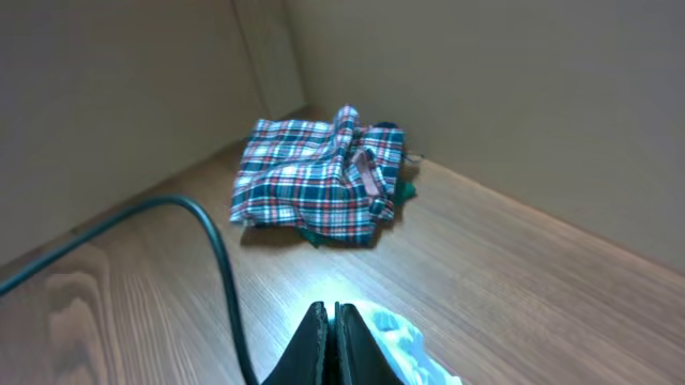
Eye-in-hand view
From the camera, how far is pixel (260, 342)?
Around 436 millimetres.
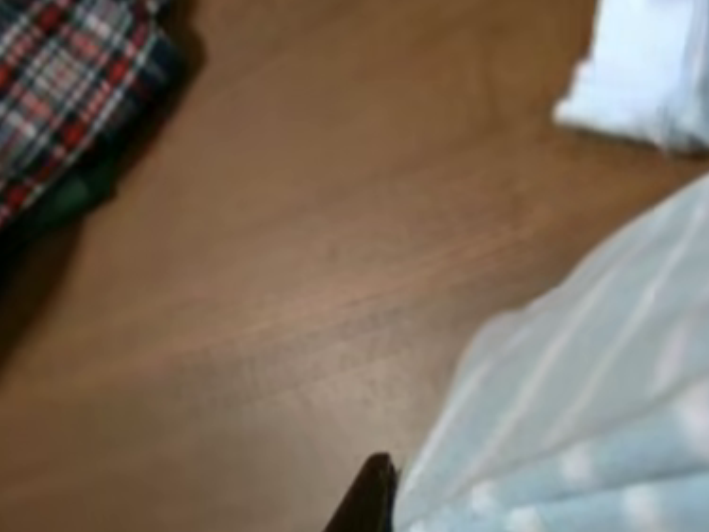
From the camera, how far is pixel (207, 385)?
Around 261 millimetres.
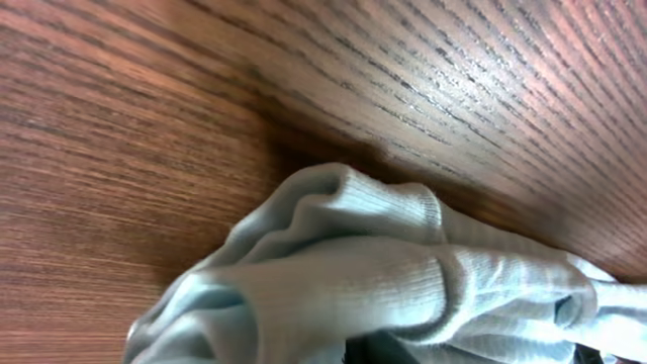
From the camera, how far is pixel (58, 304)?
Around 81 millimetres.
